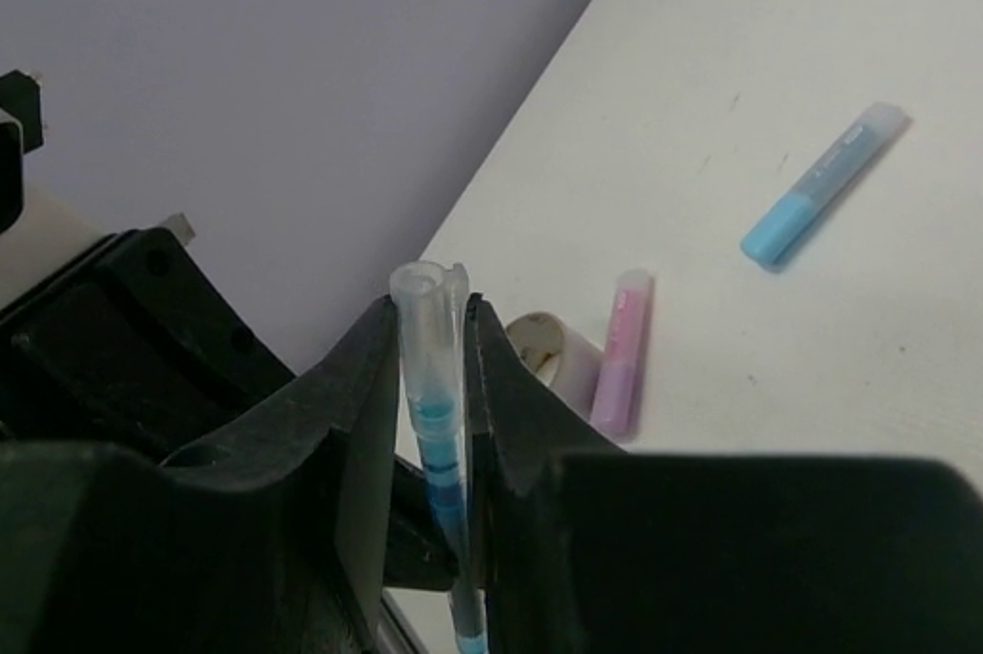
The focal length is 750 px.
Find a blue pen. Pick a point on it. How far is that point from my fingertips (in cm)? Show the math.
Where the fingertips would meet: pixel (430, 320), depth ≈ 14.9 cm
Blue pen: pixel (878, 125), depth ≈ 42.9 cm
Forward = object depth − fingertip depth = 42.9 − 14.9 = 28.0 cm
Right of the fingertips ≈ 24.7 cm
Down from the fingertips ≈ -7.6 cm
Straight-line distance = √(forward² + right² + down²) = √(28.0² + 24.7² + (-7.6)²) = 38.1 cm
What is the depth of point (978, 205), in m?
0.367
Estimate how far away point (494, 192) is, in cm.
74.6
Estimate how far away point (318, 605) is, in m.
0.067
